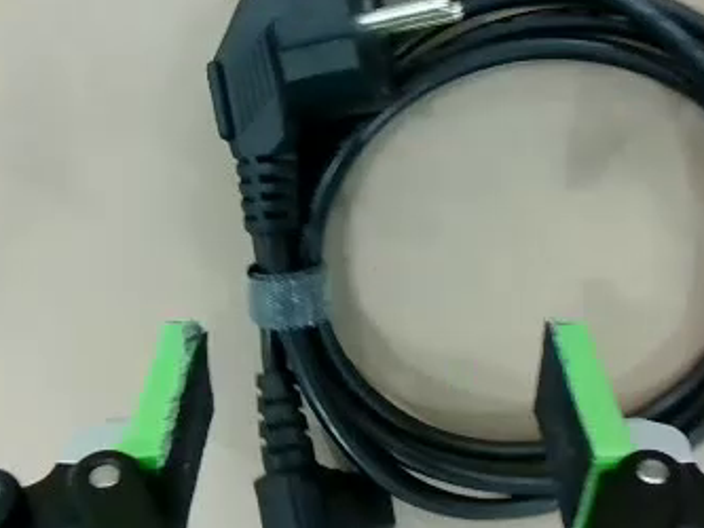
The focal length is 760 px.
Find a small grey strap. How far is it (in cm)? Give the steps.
Pixel: (288, 303)
Edge pixels: (249, 304), (327, 296)
Size in pixels = √((327 - 249)² + (304 - 296)²) = 78 px
Actual size ≈ 1.8 cm
Depth = focal length × actual size / size in pixels = 760 × 1.8 / 78 = 17.5 cm
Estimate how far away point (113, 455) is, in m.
0.10
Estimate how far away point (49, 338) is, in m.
0.20
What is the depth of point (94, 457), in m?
0.10
